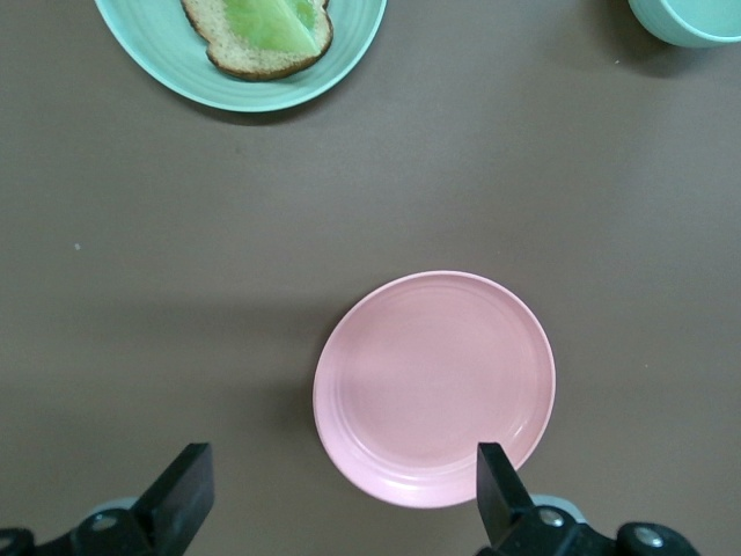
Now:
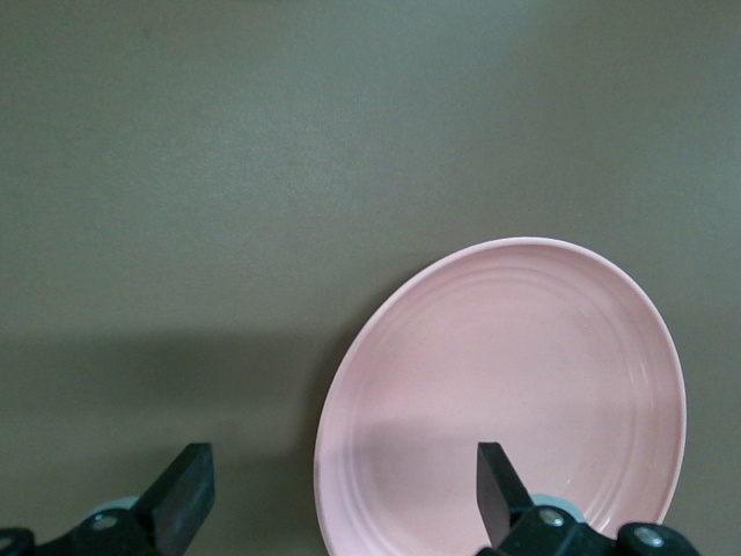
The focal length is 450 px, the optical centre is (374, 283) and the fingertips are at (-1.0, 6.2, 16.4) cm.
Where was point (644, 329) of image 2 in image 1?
[530, 332]
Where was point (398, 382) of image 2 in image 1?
[369, 349]
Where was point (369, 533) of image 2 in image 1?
[350, 437]
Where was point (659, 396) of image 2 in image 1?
[540, 376]
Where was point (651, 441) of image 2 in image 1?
[533, 403]
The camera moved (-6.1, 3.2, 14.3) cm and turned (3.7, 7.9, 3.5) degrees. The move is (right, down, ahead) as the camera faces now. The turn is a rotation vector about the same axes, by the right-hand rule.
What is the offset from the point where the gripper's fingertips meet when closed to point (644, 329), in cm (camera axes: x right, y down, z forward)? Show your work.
Match in image 1: (530, 332)
Lens distortion: small
Without the rotation = (530, 332) rotated by (-3.7, -7.9, -3.5) degrees = (468, 352)
Shift in x = 468 - 644 = -176 px
Pixels from centre = 468 - 374 = 94 px
Depth = (focal length * move right - pixels from centre * move ahead) / shift = (450 * (-6.1) - 94 * 14.3) / (-176) = (-2745 - 1344.2) / (-176) = -4089.2 / (-176) = 23.2 cm
Right of the camera ~ 14.1 cm
Down from the camera ~ 2.4 cm
From the fingertips = (right, down, depth) - fingertips = (14.1, 2.4, 23.2) - (-1.0, 6.2, 16.4) = (15.1, -3.8, 6.8) cm
Is that point where the fingertips would close? no
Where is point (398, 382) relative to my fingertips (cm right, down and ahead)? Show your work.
Match in image 1: (369, 349)
Lens distortion: small
Without the rotation = (369, 349) rotated by (-3.7, -7.9, -3.5) degrees = (311, 382)
Shift in x = 311 - 398 = -87 px
Pixels from centre = 311 - 374 = -63 px
Depth = (focal length * move right - pixels from centre * move ahead) / shift = (450 * (-6.1) - (-63) * 14.3) / (-87) = (-2745 - (-900.9)) / (-87) = -1844.1 / (-87) = 21.2 cm
Right of the camera = (x - centre x) * depth / focal length = (398 - 374) * 21.2 / 450 = 1.1 cm
Down from the camera = (y - centre y) * depth / focal length = (382 - 283) * 21.2 / 450 = 4.7 cm
From the fingertips = (right, down, depth) - fingertips = (1.1, 4.7, 21.2) - (-1.0, 6.2, 16.4) = (2.1, -1.5, 4.8) cm
Is that point where the fingertips would close? no
